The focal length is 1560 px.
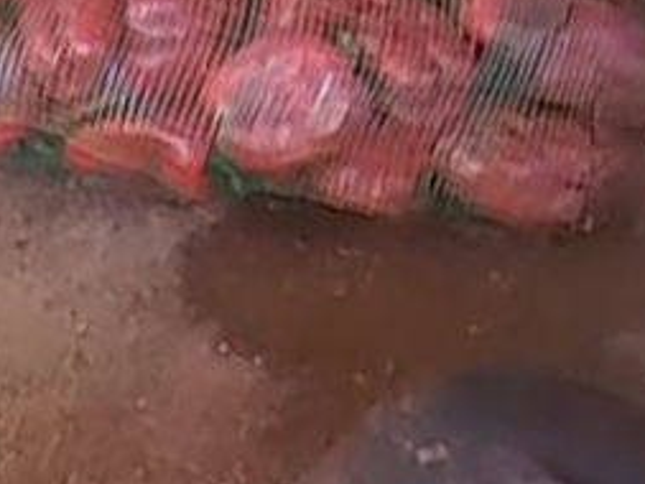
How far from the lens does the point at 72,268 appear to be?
4.148 feet

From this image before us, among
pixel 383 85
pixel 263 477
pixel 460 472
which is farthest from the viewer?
pixel 383 85

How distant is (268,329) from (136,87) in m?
0.23

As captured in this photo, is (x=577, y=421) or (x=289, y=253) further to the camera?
(x=289, y=253)

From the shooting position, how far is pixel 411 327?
1295 mm

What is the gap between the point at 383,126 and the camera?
1256 mm

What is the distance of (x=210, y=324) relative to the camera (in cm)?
121.4

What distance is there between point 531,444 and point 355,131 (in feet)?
2.77

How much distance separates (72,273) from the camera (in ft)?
4.14

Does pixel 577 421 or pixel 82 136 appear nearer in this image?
pixel 577 421

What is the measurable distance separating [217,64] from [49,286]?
22.3 cm

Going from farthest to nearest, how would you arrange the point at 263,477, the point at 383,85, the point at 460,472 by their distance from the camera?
the point at 383,85, the point at 263,477, the point at 460,472

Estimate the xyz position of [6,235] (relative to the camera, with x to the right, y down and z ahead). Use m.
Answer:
(-0.261, -0.005, 1.296)

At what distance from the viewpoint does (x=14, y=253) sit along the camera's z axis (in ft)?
4.22

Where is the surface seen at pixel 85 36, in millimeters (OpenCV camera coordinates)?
(-189, -164, 1247)

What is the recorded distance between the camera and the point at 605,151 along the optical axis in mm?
1247

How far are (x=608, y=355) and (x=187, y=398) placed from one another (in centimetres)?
34.6

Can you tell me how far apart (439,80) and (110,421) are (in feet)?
1.25

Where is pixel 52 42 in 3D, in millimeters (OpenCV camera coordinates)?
(-216, -160, 1250)

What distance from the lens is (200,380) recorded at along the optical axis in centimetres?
115.5

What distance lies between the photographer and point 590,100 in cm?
131.4

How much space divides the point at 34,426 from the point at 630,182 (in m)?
0.50

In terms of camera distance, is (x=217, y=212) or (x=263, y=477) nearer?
(x=263, y=477)
